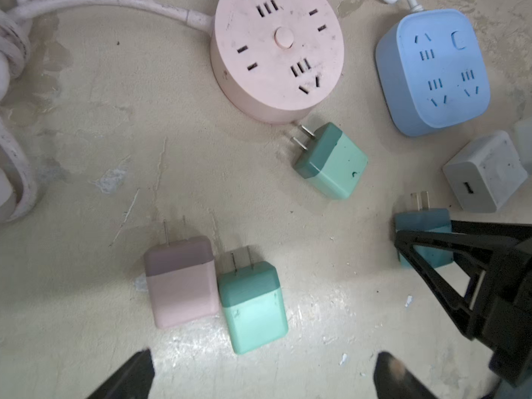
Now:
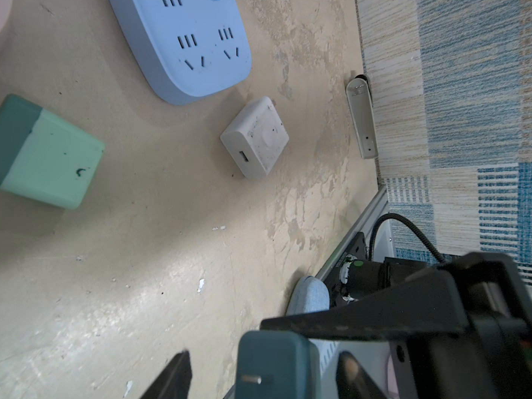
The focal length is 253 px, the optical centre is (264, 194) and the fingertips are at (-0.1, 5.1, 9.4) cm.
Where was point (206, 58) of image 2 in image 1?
[448, 97]
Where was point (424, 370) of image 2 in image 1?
out of view
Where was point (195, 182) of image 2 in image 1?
[416, 203]
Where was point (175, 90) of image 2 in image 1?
[419, 123]
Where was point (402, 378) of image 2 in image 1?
out of view
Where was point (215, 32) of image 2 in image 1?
[458, 75]
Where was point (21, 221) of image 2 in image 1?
[308, 202]
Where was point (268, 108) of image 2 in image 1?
[504, 142]
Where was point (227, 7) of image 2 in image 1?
[471, 53]
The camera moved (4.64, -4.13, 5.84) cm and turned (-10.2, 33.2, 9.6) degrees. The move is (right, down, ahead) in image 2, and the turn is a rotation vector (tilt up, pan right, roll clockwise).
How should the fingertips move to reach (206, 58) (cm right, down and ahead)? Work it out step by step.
In image 1: (448, 97)
Lens distortion: small
With the camera's turn undone = (448, 97) rotated by (10.2, -33.2, -9.6) degrees = (264, 49)
Disparity in x = 264 − 206 = 58 px
Pixels from centre = 264 − 264 = 0 px
Depth = (focal length × move right − pixels from centre × move ahead) / disparity = (253 × 4.64 − 0 × 5.84) / 58 = (1173.92 − 0) / 58 = 1173.92 / 58 = 20.2 cm
Right of the camera ≈ -4.6 cm
Down from the camera ≈ -10.2 cm
From the fingertips = (right, down, depth) − fingertips = (-4.6, -10.2, 20.2) − (-0.1, 5.1, 9.4) = (-4.5, -15.3, 10.8) cm
Would closing now pinch that exact spot? no
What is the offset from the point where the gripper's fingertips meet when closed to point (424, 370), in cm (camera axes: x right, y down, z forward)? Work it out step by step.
In image 1: out of view, so can't triangulate
Estimated depth ≈ 12.0 cm
Right of the camera ≈ 7.7 cm
Down from the camera ≈ 7.8 cm
From the fingertips = (right, down, depth) − fingertips = (7.7, 7.8, 12.0) − (-0.1, 5.1, 9.4) = (7.8, 2.7, 2.6) cm
Would closing now pinch that exact spot? no
